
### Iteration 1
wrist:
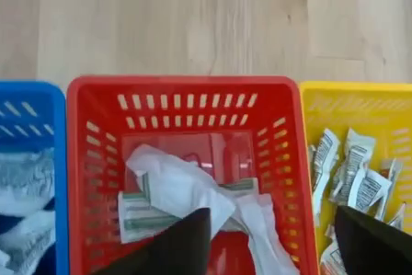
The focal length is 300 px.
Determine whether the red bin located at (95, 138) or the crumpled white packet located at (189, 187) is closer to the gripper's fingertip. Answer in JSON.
{"value": "crumpled white packet"}

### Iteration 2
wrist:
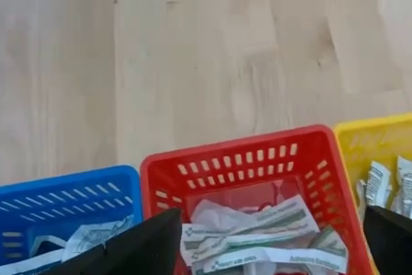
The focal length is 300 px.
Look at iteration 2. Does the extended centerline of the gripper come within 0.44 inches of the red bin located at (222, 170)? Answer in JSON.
{"value": false}
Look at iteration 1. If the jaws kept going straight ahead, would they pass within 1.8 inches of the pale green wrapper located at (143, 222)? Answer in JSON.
{"value": false}

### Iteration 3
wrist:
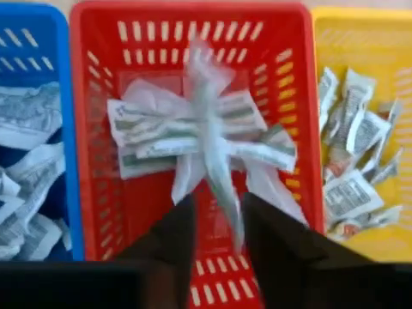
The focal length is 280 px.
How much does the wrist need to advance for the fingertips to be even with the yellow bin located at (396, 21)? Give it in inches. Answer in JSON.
{"value_in": 2.7}
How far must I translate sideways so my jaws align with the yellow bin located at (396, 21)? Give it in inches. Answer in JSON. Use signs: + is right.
{"right_in": 3.9}
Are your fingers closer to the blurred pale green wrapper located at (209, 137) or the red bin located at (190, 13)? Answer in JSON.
{"value": "blurred pale green wrapper"}
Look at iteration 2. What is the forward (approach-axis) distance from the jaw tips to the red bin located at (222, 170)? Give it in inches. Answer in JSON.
{"value_in": 3.4}

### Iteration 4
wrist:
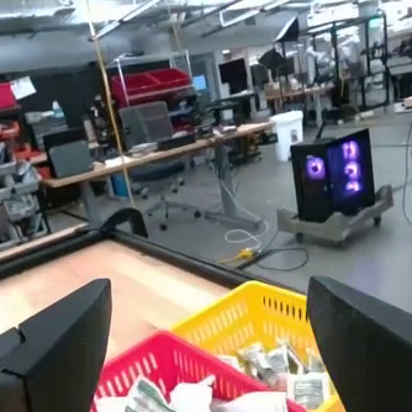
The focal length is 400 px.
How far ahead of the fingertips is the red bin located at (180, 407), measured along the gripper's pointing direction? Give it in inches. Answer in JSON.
{"value_in": 4.6}
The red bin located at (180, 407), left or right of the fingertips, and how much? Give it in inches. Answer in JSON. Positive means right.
{"right_in": -0.1}

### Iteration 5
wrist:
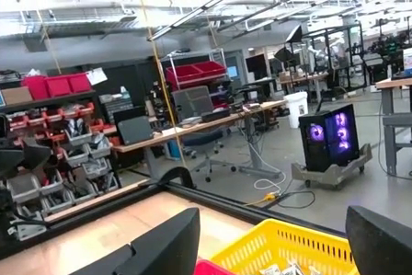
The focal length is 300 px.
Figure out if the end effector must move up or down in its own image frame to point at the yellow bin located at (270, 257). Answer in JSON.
{"value": "down"}
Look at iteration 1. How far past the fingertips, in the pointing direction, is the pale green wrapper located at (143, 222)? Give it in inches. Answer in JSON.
{"value_in": 2.4}
